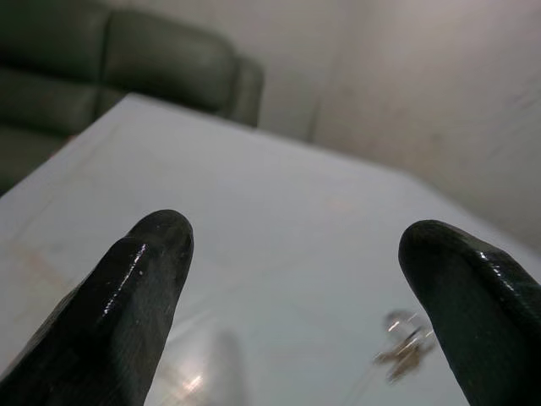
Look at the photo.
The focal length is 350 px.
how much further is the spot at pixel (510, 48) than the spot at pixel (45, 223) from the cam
~579 mm

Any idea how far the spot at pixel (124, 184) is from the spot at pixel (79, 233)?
~110 mm

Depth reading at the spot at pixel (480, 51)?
~910 mm

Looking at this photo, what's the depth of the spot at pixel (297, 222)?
~422 mm

